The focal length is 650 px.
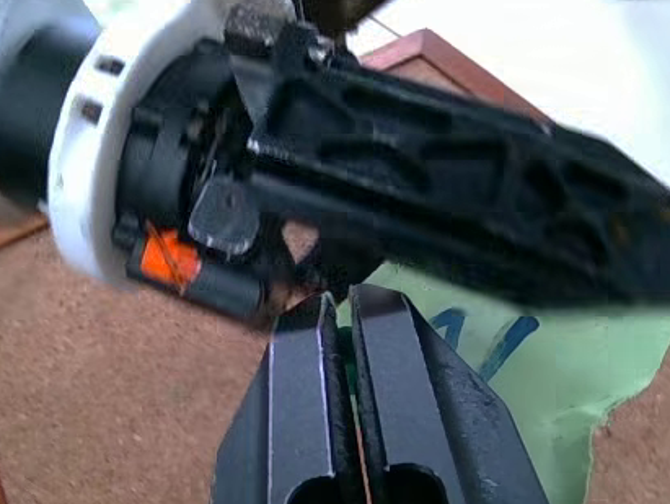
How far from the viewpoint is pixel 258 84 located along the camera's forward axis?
109mm

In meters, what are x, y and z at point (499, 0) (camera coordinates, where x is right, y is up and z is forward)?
(0.099, 0.151, 0.402)

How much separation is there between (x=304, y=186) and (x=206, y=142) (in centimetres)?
2.2

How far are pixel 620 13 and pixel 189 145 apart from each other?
1.192ft

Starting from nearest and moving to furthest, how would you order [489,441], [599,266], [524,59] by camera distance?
[489,441]
[599,266]
[524,59]

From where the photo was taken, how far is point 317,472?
2.49 inches

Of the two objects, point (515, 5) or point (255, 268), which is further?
point (515, 5)

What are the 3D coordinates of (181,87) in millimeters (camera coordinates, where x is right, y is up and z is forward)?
(-27, 29, 112)

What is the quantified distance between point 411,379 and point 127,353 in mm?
184

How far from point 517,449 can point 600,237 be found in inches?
1.62

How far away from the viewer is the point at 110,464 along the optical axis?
206mm

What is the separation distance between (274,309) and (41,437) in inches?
5.41

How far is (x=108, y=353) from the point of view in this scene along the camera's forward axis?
233 millimetres

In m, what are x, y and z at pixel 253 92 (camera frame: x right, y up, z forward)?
(-0.014, 0.027, 0.110)

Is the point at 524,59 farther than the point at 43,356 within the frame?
Yes

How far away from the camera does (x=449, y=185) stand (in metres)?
0.098

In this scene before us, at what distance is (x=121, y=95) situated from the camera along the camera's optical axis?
0.106 m

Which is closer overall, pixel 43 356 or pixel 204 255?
pixel 204 255

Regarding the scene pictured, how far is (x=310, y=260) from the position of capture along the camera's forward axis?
0.421 ft

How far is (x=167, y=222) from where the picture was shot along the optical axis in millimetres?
113

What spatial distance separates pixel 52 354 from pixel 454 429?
0.203 meters

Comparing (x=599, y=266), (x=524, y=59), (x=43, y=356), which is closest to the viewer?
(x=599, y=266)

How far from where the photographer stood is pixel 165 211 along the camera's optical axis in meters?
0.111
